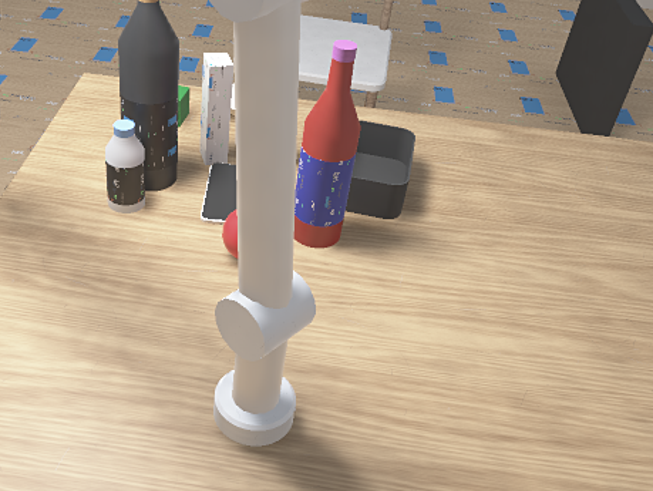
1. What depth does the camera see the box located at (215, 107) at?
119.1 centimeters.
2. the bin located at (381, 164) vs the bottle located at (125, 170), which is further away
The bin.
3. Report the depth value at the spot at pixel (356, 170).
129.7 centimeters.
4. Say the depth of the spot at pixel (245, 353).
75.4 centimeters.
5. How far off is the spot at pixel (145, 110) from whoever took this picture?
108.6 centimeters.
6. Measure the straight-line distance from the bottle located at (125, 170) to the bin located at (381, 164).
45.6 centimeters.
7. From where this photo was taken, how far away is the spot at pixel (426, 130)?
144.0 centimeters.
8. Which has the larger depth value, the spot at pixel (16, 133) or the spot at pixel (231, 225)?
The spot at pixel (16, 133).
